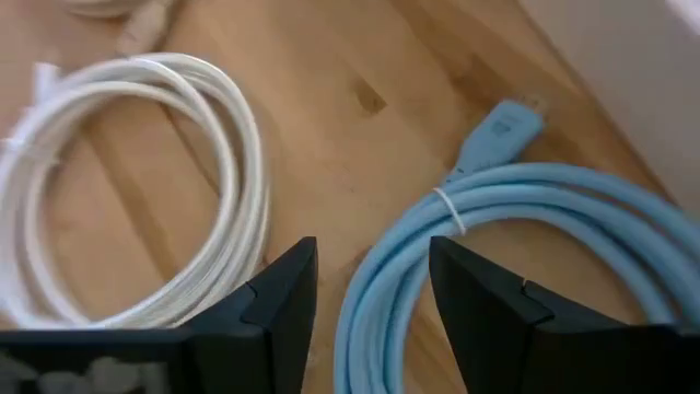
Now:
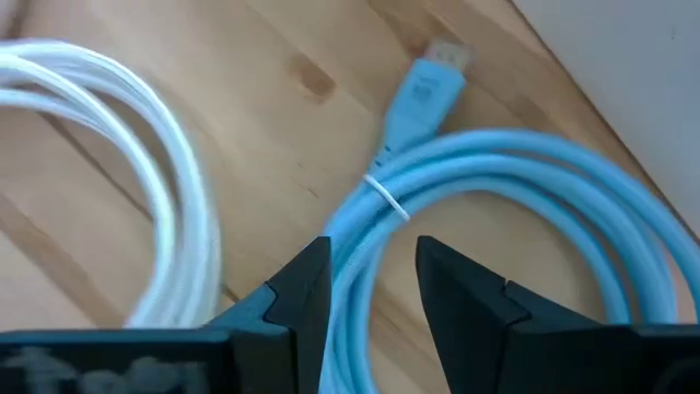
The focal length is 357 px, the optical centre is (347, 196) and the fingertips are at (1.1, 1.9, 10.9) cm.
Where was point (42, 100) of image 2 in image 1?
[164, 94]
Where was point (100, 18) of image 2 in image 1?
[216, 41]
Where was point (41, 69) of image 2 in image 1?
[170, 72]
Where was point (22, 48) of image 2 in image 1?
[160, 57]
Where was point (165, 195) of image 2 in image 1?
[232, 175]
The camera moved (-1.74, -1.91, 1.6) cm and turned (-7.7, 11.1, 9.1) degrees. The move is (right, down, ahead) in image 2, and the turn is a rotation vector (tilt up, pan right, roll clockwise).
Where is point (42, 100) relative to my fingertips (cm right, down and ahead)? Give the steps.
Same point in image 1: (164, 94)
Lens distortion: small
With the camera's turn undone = (164, 94) rotated by (7.7, -11.1, -9.1) degrees = (32, 64)
Parallax in y = 64 - 100 = -36 px
Pixels from centre = 64 - 196 = -132 px
Depth = (focal length * move down - pixels from centre * move ahead) / parallax = (357 * (-1.91) - (-132) * 1.6) / (-36) = (-681.87 - (-211.2)) / (-36) = -470.67 / (-36) = 13.1 cm
Right of the camera ≈ -11.4 cm
Down from the camera ≈ -3.6 cm
Offset = (right, down, depth) - fingertips = (-11.4, -3.6, 13.1) - (1.1, 1.9, 10.9) = (-12.5, -5.5, 2.2) cm
Is that point where the fingertips would close? no
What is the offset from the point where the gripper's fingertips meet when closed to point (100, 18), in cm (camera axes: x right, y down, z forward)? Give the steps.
Same point in image 1: (216, 41)
Lens distortion: small
With the camera's turn undone = (216, 41) rotated by (7.7, -11.1, -9.1) degrees = (84, -7)
Parallax in y = -7 - 18 = -25 px
Pixels from centre = -7 - 196 = -203 px
Depth = (focal length * move down - pixels from centre * move ahead) / parallax = (357 * (-1.91) - (-203) * 1.6) / (-25) = (-681.87 - (-324.8)) / (-25) = -357.07 / (-25) = 14.3 cm
Right of the camera ≈ -10.1 cm
Down from the camera ≈ -7.3 cm
Offset = (right, down, depth) - fingertips = (-10.1, -7.3, 14.3) - (1.1, 1.9, 10.9) = (-11.2, -9.2, 3.4) cm
Is that point where the fingertips would close? no
